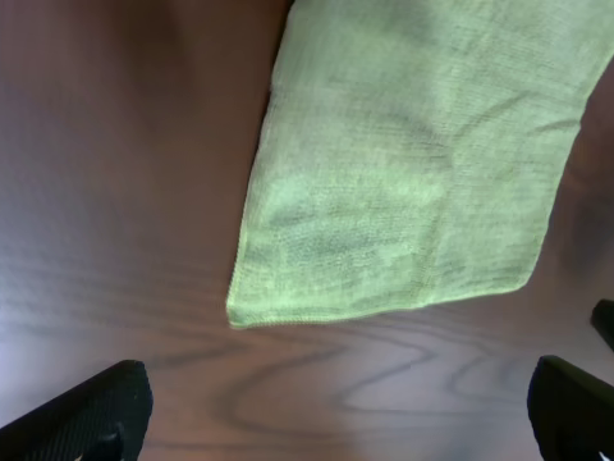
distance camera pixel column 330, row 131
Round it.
23 cm

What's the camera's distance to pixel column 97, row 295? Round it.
20 cm

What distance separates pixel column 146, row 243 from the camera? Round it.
20 cm

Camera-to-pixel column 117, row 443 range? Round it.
9 cm

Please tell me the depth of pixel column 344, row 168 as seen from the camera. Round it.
24 cm

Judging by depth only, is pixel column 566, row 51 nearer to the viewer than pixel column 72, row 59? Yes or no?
no

